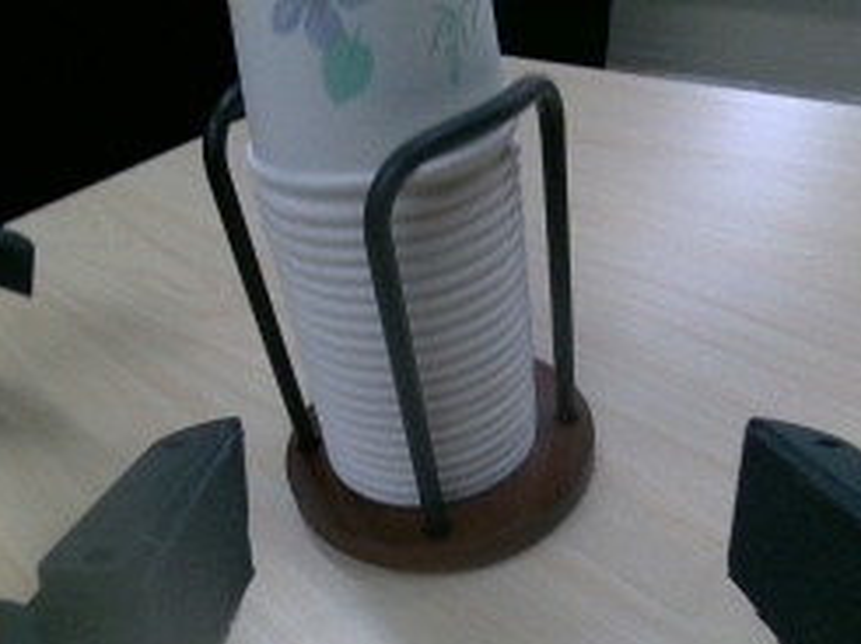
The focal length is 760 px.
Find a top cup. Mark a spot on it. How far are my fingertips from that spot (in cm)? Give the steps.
Where the fingertips would meet: pixel (485, 463), depth ≈ 11.2 cm
Top cup: pixel (362, 68), depth ≈ 16.1 cm
Forward = object depth − fingertip depth = 16.1 − 11.2 = 4.9 cm
Right of the fingertips ≈ -2.2 cm
Down from the fingertips ≈ -8.1 cm
Total distance = √(forward² + right² + down²) = √(4.9² + (-2.2)² + (-8.1)²) = 9.7 cm
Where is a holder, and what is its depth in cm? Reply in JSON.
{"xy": [435, 537], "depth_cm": 22.7}
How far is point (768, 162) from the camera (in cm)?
40.5
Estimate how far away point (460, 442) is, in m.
0.225
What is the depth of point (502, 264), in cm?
20.3
